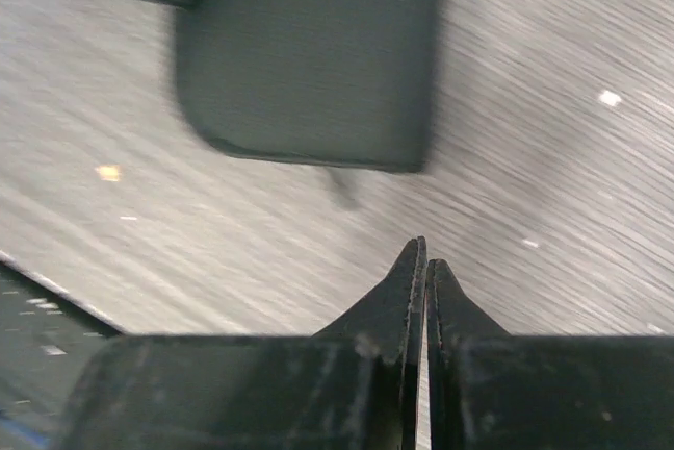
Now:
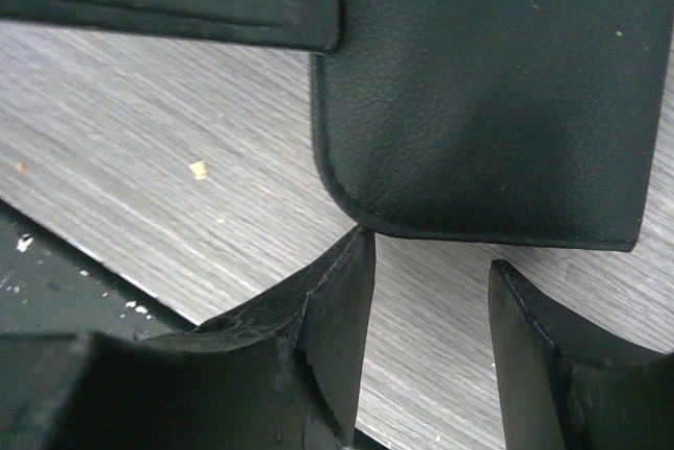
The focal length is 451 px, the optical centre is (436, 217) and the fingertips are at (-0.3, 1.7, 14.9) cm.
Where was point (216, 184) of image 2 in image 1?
[129, 185]
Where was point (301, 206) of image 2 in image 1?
[205, 203]
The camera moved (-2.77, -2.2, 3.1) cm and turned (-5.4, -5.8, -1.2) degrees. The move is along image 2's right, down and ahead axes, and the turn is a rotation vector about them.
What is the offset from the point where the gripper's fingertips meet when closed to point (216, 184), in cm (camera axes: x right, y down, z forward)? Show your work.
Same point in image 1: (129, 185)
Lens distortion: small
With the camera's turn undone = (129, 185) rotated by (5.4, 5.8, 1.2) degrees = (190, 139)
Disparity in y = 139 - 184 = -45 px
Pixels from centre = 139 - 217 = -78 px
Depth = (focal length * move down - pixels from centre * move ahead) / disparity = (451 * (-2.2) - (-78) * 3.1) / (-45) = (-992.2 - (-241.8)) / (-45) = -750.4 / (-45) = 16.7 cm
Right of the camera = (x - centre x) * depth / focal length = (216 - 436) * 16.7 / 451 = -8.1 cm
Down from the camera = (y - centre y) * depth / focal length = (184 - 217) * 16.7 / 451 = -1.2 cm
From the fingertips = (right, down, depth) - fingertips = (-8.1, -1.2, 16.7) - (-0.3, 1.7, 14.9) = (-7.8, -2.9, 1.8) cm
Between the fingers? no
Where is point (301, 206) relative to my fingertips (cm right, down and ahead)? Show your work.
Same point in image 1: (205, 203)
Lens distortion: small
With the camera's turn undone = (205, 203) rotated by (5.4, 5.8, 1.2) degrees = (259, 158)
Disparity in y = 158 - 206 = -48 px
Pixels from centre = 158 - 217 = -59 px
Depth = (focal length * move down - pixels from centre * move ahead) / disparity = (451 * (-2.2) - (-59) * 3.1) / (-48) = (-992.2 - (-182.9)) / (-48) = -809.3 / (-48) = 16.9 cm
Right of the camera = (x - centre x) * depth / focal length = (301 - 436) * 16.9 / 451 = -5.1 cm
Down from the camera = (y - centre y) * depth / focal length = (206 - 217) * 16.9 / 451 = -0.4 cm
From the fingertips = (right, down, depth) - fingertips = (-5.1, -0.4, 16.9) - (-0.3, 1.7, 14.9) = (-4.8, -2.1, 2.0) cm
Between the fingers? no
